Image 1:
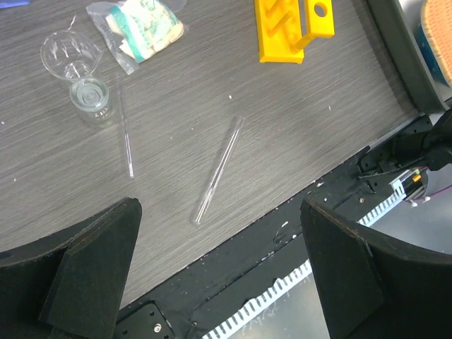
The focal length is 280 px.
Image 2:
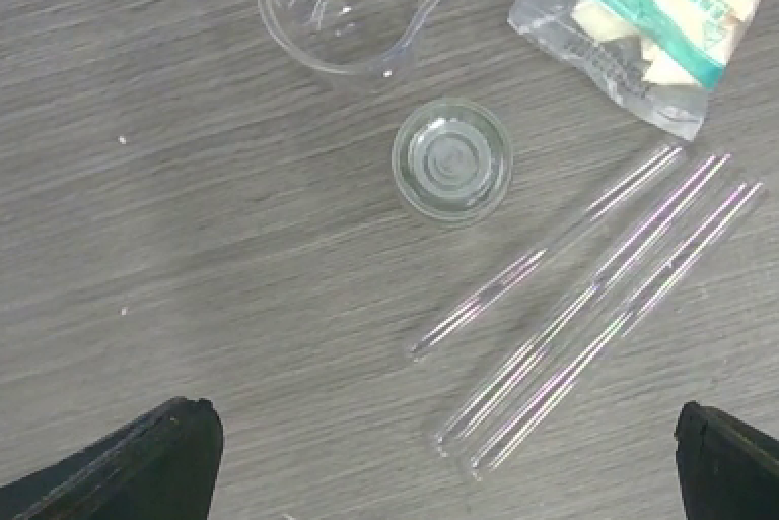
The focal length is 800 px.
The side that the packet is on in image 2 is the right.
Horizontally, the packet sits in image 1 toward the left.
